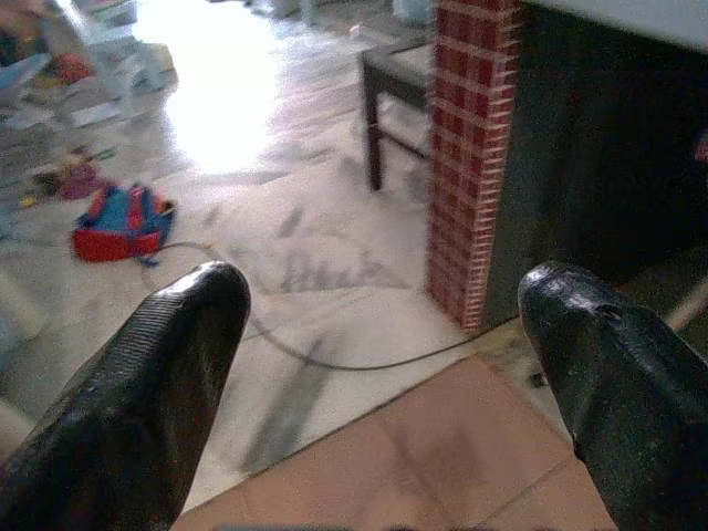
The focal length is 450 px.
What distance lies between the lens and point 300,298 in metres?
1.117

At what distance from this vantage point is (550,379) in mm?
88

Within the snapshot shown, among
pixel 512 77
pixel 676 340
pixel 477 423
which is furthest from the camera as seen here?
pixel 477 423

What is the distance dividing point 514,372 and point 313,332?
44.4 cm

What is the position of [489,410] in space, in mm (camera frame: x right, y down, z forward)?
(256, 283, 871)

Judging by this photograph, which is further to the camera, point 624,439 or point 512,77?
point 512,77

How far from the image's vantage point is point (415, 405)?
2.921 feet

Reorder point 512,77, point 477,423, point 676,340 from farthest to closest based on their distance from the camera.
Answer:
point 477,423 → point 512,77 → point 676,340

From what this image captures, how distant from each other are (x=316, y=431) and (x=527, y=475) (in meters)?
0.389

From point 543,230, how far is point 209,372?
2.813ft

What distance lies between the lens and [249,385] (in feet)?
3.128

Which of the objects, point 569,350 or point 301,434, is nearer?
point 569,350

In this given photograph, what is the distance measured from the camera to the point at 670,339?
0.065 m

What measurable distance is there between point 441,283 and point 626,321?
0.917 m

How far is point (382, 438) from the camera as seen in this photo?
33.52 inches

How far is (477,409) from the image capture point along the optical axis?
0.873 meters

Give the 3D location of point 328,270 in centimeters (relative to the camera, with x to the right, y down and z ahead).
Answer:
(-7.7, 1.3, 118.0)

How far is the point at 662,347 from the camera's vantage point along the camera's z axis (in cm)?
6.3

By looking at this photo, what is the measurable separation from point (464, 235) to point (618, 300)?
0.762 meters

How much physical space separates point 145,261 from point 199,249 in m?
0.154

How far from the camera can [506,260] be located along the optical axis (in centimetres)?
87.3

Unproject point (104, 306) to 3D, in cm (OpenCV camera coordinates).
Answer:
(-65.4, 10.7, 115.6)

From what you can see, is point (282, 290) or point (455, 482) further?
point (282, 290)
